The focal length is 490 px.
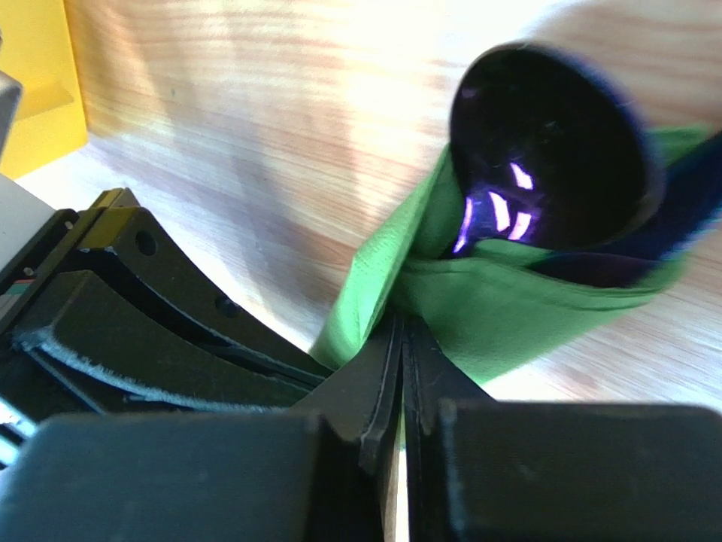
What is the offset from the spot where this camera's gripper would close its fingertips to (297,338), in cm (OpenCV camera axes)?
(-4.1, 1.5, 8.0)

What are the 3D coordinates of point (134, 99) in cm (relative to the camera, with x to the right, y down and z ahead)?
(-8.9, -6.8, 20.0)

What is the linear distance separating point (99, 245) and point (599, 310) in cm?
12.8

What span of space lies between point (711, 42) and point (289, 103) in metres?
0.10

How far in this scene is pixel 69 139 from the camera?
238 millimetres

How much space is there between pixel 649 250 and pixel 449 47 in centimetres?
5.7

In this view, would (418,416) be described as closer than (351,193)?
Yes

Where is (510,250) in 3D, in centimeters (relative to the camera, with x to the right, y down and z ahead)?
(3.4, -0.5, 10.8)

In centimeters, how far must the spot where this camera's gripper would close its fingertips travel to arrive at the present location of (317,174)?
5.3

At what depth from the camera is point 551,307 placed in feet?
0.36

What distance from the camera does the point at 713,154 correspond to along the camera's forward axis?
0.07m

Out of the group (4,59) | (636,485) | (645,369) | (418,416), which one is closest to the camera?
(636,485)

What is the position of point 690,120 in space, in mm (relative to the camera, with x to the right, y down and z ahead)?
(55, -25, 75)

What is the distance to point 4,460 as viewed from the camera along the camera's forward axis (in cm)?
13.7

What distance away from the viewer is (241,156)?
0.17 metres

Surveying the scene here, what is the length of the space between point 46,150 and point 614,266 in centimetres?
24.0

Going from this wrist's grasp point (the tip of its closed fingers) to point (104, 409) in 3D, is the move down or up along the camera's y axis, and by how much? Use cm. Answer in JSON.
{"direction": "down", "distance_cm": 2.0}

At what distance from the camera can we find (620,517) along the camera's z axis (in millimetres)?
28

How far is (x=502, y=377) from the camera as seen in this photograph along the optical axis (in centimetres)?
14.5

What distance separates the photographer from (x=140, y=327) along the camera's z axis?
0.14 metres

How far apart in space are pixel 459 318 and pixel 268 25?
9.2cm

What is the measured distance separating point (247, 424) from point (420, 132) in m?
0.09

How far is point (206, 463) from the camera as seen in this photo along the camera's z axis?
0.03 m

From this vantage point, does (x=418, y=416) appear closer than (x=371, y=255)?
Yes

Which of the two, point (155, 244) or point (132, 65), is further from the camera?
point (132, 65)

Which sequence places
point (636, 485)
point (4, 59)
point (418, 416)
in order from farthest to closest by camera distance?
point (4, 59), point (418, 416), point (636, 485)

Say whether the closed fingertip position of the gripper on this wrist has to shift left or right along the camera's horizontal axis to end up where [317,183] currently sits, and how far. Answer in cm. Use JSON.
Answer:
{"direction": "left", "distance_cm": 2.6}
